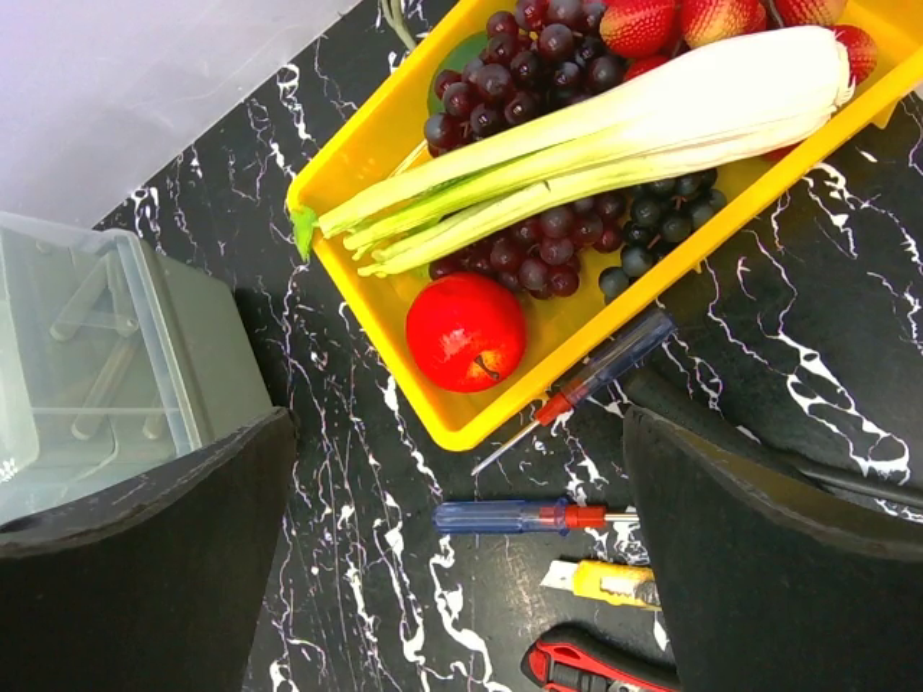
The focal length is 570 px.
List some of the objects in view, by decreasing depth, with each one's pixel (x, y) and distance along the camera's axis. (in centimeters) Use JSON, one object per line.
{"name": "yellow plastic bin", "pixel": [388, 126], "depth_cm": 42.0}
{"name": "blue screwdriver", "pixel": [561, 516], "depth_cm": 35.7}
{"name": "blue screwdriver", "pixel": [643, 333], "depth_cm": 35.2}
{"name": "clear plastic container", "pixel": [100, 388], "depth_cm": 34.9}
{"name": "yellow utility knife", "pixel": [596, 580], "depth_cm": 34.8}
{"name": "red apple", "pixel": [465, 332], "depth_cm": 34.1}
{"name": "red strawberry", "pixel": [643, 65], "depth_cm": 30.5}
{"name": "red strawberry", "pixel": [863, 55], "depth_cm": 28.0}
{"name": "red strawberry", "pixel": [759, 20], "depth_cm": 27.8}
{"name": "celery stalk", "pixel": [792, 71], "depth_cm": 25.9}

